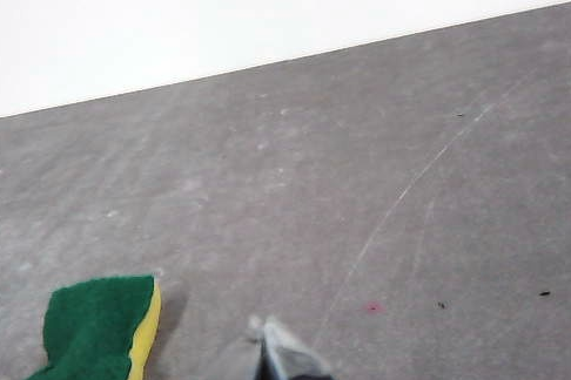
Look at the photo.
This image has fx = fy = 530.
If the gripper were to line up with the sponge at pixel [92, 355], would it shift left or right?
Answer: The answer is left.
